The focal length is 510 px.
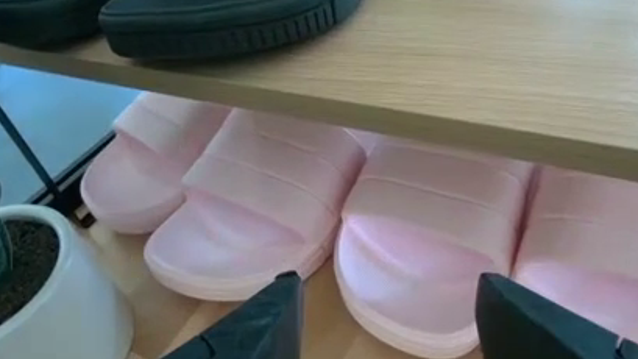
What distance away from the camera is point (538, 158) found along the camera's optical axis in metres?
0.16

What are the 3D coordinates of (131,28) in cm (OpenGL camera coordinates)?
(-7.2, 5.8, -20.1)

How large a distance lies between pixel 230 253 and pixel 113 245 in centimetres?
10.6

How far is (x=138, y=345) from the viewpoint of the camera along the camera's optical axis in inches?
11.66

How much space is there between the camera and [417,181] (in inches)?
11.52

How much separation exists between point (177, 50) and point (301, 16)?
0.05 meters

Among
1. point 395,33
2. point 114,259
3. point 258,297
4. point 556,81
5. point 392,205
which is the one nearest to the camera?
point 258,297

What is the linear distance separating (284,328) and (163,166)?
305 mm

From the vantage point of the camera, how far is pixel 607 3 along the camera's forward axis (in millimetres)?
201

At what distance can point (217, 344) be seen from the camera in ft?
0.24

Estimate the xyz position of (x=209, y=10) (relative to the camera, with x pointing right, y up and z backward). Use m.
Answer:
(-0.041, 0.064, -0.197)

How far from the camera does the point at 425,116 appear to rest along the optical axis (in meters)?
0.17

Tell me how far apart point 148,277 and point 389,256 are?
0.545 feet

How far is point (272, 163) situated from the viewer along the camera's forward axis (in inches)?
12.73

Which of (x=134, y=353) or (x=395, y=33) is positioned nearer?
(x=395, y=33)

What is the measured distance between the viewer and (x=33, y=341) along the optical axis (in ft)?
0.73

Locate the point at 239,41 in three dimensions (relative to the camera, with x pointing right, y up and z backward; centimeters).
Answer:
(-3.0, 5.3, -20.0)

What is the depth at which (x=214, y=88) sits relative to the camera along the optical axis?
0.664ft

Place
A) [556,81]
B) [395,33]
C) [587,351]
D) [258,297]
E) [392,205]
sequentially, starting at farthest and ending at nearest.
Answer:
[392,205]
[395,33]
[556,81]
[258,297]
[587,351]

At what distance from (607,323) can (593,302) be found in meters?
0.01

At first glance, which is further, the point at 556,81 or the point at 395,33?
the point at 395,33

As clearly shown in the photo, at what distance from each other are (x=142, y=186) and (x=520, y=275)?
0.26 meters

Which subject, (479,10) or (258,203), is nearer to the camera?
(479,10)
